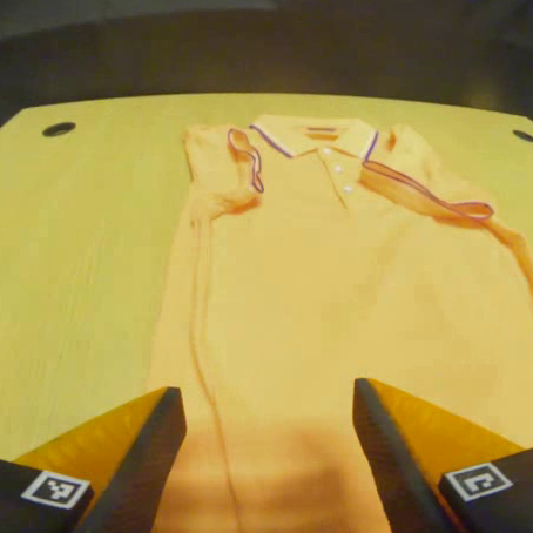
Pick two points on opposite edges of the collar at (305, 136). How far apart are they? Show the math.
Actual span ≈ 16.1 cm
Edge pixels: (261, 135), (375, 140)
Apparent span = √((375 - 261)² + (140 - 135)²) = 114 px
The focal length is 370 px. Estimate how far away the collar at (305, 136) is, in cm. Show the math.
Depth = focal length × actual span / apparent span = 370 × 16.1 / 114 = 52.3 cm
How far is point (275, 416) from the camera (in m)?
0.193
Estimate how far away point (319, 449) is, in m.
0.176
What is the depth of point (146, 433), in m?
0.100
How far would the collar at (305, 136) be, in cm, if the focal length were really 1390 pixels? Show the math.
Depth = focal length × actual span / apparent span = 1390 × 16.1 / 114 = 196.3 cm
